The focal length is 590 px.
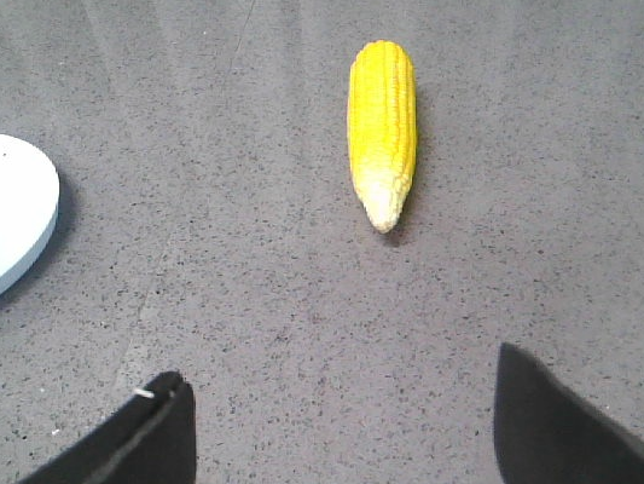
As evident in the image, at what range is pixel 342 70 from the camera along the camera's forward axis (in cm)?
52.3

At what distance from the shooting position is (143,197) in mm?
414

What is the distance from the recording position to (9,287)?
14.02 inches

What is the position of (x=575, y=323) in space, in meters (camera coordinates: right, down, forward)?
(0.140, 0.045, 0.327)

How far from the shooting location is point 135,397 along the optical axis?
10.1 centimetres

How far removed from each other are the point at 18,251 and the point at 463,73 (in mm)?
370

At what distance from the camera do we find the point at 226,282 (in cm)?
35.8

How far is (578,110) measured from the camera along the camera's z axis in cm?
46.8

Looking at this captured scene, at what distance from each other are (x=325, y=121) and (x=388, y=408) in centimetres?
25.0

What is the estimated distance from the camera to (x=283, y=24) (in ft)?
1.923

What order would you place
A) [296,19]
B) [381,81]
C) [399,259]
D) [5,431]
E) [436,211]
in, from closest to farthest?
[5,431] → [399,259] → [436,211] → [381,81] → [296,19]

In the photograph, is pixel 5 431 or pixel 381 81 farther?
pixel 381 81

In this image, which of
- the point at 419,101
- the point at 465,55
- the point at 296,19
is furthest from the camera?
the point at 296,19

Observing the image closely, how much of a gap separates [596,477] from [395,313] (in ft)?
0.853

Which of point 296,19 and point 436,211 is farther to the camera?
point 296,19

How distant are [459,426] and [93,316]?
211 millimetres

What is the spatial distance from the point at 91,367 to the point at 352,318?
0.467ft

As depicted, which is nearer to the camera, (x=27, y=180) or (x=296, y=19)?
(x=27, y=180)

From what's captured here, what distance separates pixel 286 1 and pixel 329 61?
0.419 ft

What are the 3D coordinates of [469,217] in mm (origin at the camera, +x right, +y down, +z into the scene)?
(97, -16, 389)

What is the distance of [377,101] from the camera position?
407 millimetres

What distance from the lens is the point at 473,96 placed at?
48.7 cm

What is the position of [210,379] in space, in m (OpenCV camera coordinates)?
(-0.058, 0.072, 0.313)
